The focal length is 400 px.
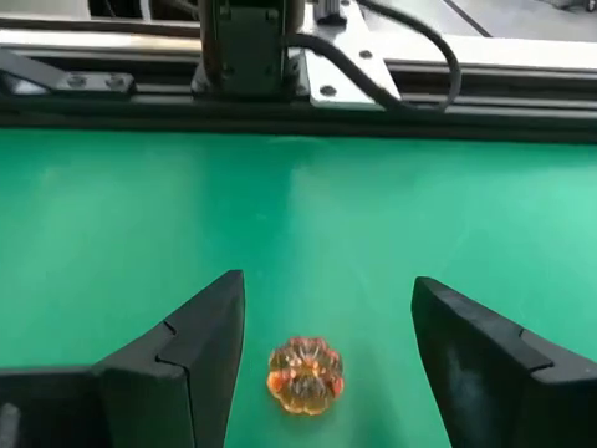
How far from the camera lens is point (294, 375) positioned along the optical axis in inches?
4.66

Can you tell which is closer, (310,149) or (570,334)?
(570,334)

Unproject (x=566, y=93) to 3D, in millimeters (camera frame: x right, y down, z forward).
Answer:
(177, -86, 266)

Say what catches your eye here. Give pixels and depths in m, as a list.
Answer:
- small orange pumpkin trinket (305, 375): 0.118 m

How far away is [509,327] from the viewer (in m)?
0.074

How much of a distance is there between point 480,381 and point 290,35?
17.9 centimetres

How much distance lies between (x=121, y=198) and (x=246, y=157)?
63 mm

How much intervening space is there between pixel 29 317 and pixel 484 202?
0.192 metres

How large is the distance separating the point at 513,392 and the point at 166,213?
0.479 feet

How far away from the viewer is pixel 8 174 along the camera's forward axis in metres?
0.184

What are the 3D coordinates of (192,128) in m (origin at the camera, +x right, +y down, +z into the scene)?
(-0.058, -0.051, 0.217)

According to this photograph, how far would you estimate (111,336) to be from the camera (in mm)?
131

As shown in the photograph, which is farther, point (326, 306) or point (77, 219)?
point (77, 219)

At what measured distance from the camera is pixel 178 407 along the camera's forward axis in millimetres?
61

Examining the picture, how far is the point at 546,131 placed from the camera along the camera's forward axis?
0.233m

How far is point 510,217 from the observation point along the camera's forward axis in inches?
7.26

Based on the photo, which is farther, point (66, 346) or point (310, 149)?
point (310, 149)

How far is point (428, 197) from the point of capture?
0.191m
